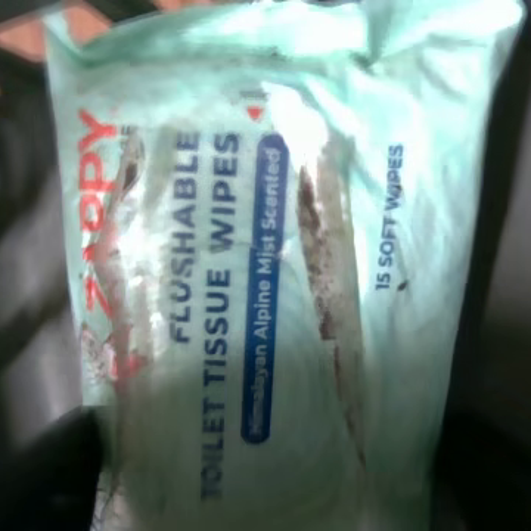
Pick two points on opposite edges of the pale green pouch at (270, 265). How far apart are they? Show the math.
True span: about 6.5 cm
Edges: (68, 265), (466, 265)
Span in pixels = 466 - 68 = 398 px
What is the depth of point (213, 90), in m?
0.07
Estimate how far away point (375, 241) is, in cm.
7.3
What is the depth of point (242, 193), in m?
0.07
